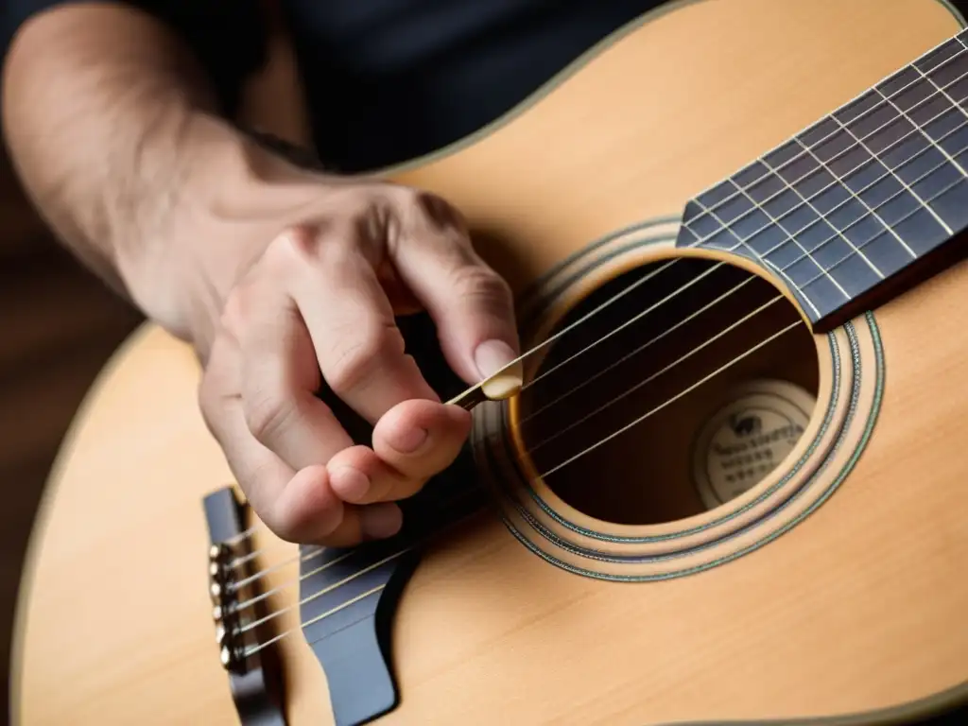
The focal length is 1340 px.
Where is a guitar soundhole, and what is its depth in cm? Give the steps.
Location: (669, 394)
Opposite edges: (532, 473), (800, 319)
Apparent span = √((800 - 532)² + (473 - 319)²) = 309 px
Real span ≈ 10.0 cm
Distance = focal length · real span / apparent span = 1340 · 10.0 / 309 = 43.4 cm
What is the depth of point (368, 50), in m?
0.533
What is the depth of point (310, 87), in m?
0.555
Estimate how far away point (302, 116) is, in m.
0.545
